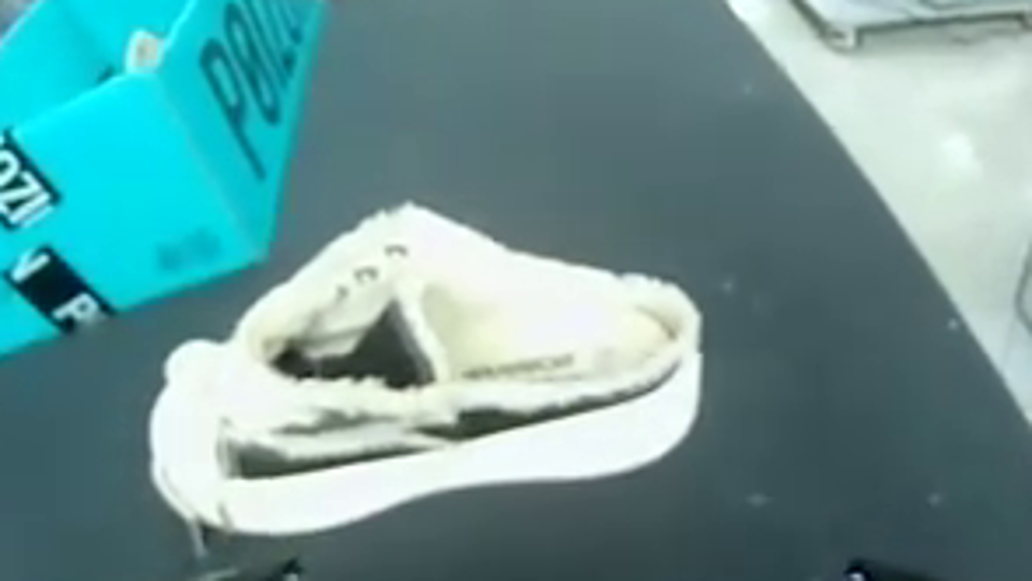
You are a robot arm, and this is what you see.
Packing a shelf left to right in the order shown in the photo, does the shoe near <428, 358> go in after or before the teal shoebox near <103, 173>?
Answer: After
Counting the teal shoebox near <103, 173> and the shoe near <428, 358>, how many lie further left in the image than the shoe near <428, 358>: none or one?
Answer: One
